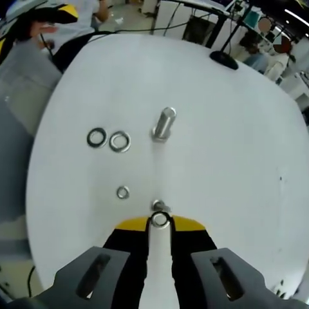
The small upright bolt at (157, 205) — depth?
Along the camera's viewing axis, the small upright bolt at (157, 205) is 18.7 cm out.
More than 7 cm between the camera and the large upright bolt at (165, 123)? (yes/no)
Yes
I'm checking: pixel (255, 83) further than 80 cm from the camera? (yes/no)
No
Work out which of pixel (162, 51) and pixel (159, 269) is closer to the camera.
The nearer to the camera, of pixel (162, 51) and pixel (159, 269), is pixel (159, 269).
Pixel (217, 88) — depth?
The distance between the lens and pixel (217, 88) is 29.1 cm.
